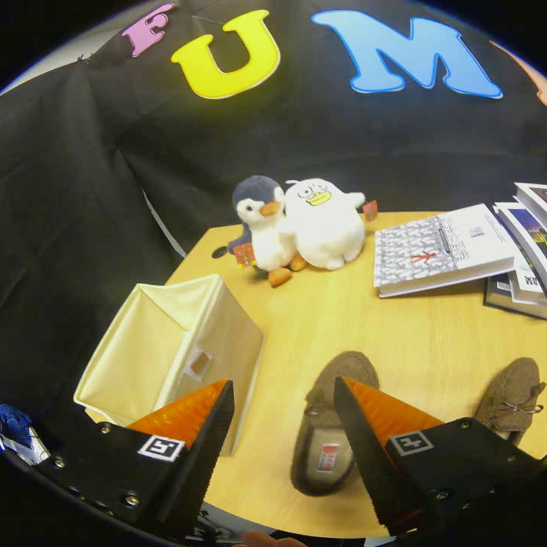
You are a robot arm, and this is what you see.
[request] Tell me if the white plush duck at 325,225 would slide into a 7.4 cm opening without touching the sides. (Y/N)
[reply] N.
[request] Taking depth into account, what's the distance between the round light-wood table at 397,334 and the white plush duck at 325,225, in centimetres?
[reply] 24.6 cm.
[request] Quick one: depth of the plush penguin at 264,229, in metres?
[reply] 0.459 m.
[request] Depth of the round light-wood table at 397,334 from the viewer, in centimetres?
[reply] 34.8 cm.
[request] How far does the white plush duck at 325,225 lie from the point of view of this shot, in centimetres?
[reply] 43.0 cm.
